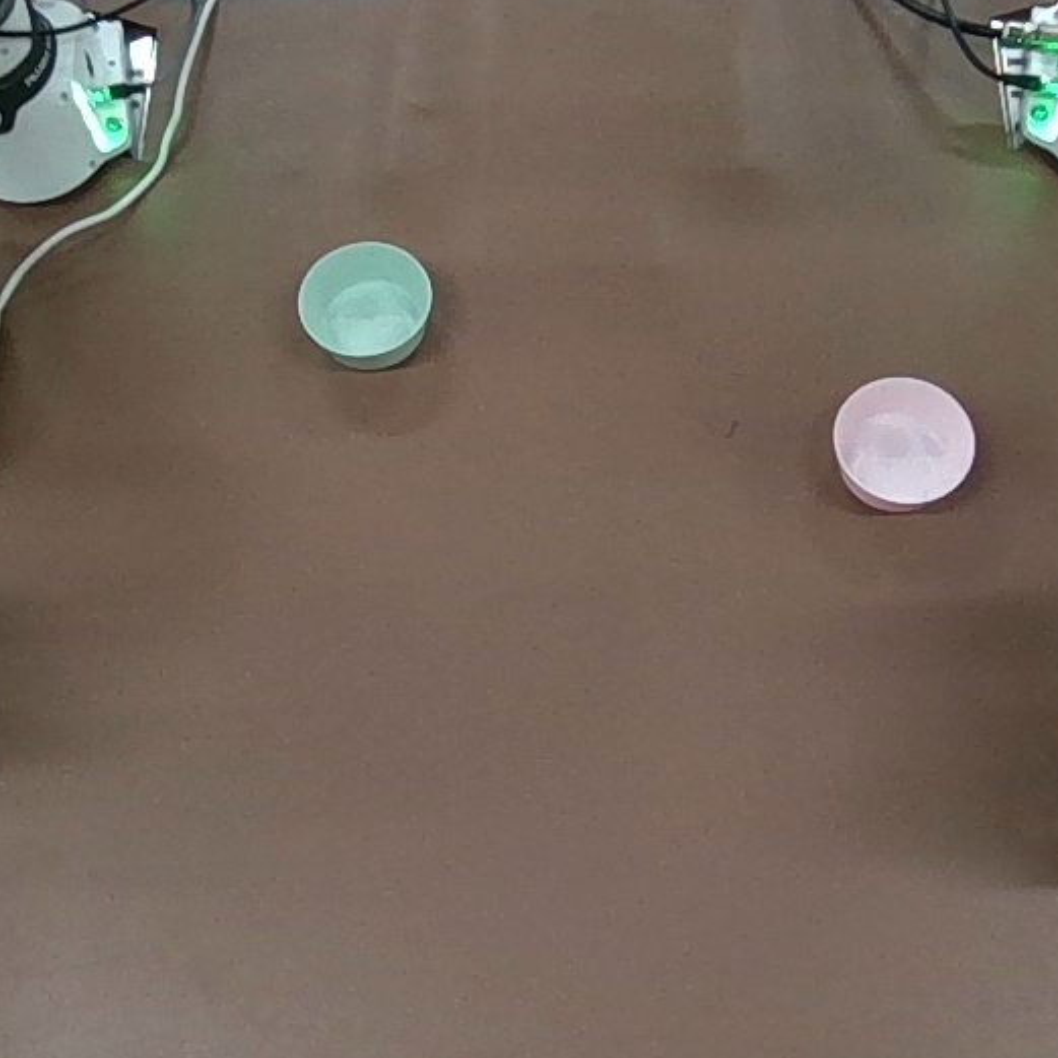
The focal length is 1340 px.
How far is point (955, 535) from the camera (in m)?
1.161
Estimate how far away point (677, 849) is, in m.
1.067
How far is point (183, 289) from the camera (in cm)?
126.1
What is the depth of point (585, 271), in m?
1.248
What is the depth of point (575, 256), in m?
1.252
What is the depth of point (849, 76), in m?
1.339
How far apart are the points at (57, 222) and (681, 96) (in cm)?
61.8
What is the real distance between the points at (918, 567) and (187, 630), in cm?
62.7
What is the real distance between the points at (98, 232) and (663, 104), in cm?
56.1
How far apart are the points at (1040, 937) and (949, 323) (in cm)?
55.3
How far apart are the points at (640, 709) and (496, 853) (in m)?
0.167
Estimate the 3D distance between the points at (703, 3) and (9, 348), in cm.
76.7
